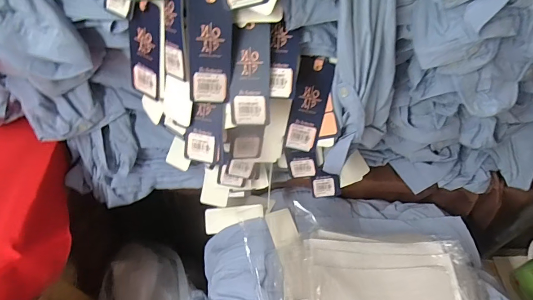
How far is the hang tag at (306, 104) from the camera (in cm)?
45.3
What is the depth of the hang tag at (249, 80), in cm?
39.0
